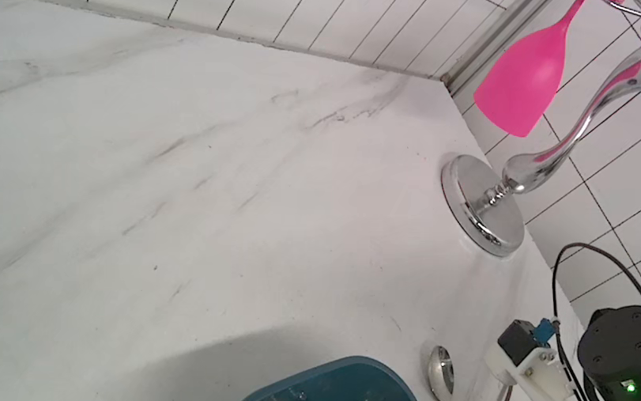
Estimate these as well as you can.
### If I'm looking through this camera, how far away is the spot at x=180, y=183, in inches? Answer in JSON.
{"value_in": 17.5}

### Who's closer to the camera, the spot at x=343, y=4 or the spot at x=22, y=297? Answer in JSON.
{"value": "spot at x=22, y=297"}

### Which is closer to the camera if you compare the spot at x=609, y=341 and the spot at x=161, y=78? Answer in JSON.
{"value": "spot at x=609, y=341"}

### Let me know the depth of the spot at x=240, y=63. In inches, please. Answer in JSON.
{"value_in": 23.0}

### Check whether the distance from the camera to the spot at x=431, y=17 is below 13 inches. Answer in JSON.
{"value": false}

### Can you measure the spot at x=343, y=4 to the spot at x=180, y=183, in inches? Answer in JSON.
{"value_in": 12.6}

